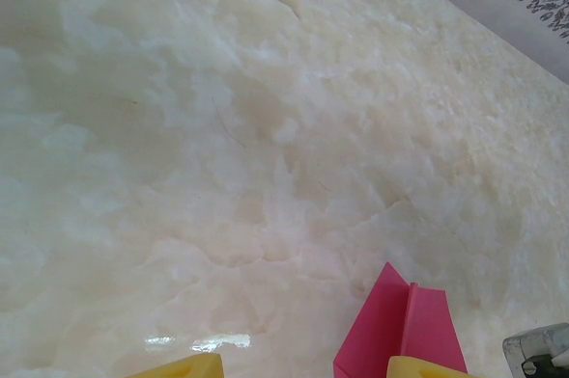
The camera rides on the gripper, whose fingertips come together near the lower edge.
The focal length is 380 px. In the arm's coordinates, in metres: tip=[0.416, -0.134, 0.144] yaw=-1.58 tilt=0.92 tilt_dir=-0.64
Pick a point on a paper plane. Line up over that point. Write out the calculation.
Paper plane: at (386, 337)
Spot straight below the gripper: (149, 348)
Gap right in the picture ~ 0.173 m
Gap up in the picture ~ 0.005 m
Picture right, in the arm's axes = (cos(yaw), sin(yaw)) = (cos(-1.58), sin(-1.58)) = (-0.009, -1.000)
Picture up, in the arm's axes = (-sin(yaw), cos(yaw)) = (1.000, -0.009)
Move = gap right * picture right + gap up * picture up = 0.173 * (-0.009, -1.000) + 0.005 * (1.000, -0.009) = (0.003, -0.173) m
Target = tip + move = (0.416, -0.134) + (0.003, -0.173) = (0.419, -0.307) m
Length of the move = sqrt(0.003**2 + (-0.173)**2) = 0.173 m
Lined up before moving (within 0.02 m)? 0.173 >= 0.02, so no
